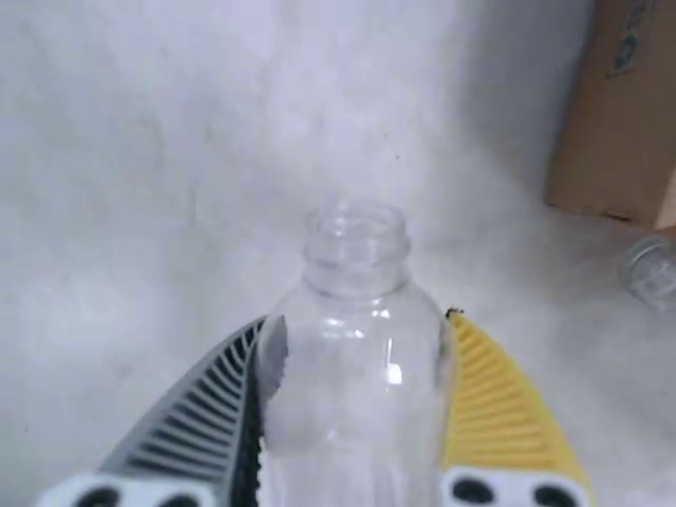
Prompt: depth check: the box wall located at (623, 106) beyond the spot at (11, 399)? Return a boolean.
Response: false

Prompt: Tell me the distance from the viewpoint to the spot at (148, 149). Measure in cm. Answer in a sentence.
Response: The spot at (148, 149) is at a depth of 14.0 cm.

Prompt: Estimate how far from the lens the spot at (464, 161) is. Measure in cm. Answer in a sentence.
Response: The camera is separated from the spot at (464, 161) by 14.5 cm.

